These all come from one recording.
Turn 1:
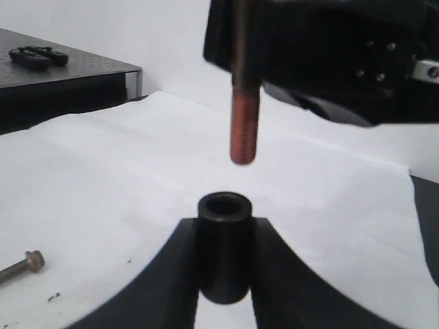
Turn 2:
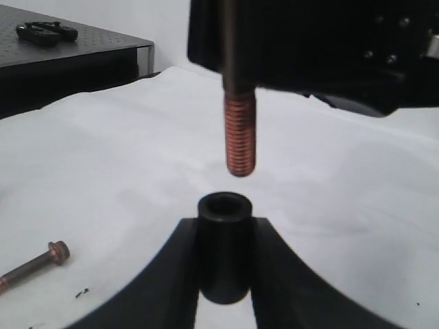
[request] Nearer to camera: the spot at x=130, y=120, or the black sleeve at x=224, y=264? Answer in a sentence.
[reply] The black sleeve at x=224, y=264 is in front.
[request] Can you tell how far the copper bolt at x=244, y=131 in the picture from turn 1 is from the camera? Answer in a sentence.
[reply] It's about 0.111 m away.
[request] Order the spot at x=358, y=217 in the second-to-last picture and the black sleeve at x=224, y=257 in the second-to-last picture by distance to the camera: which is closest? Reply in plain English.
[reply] Should be the black sleeve at x=224, y=257 in the second-to-last picture.
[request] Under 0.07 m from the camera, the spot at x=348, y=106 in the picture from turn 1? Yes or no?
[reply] no
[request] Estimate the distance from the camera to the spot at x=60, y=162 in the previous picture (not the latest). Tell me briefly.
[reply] Approximately 0.471 m.
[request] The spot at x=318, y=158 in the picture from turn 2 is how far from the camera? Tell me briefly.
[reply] 0.506 m from the camera.
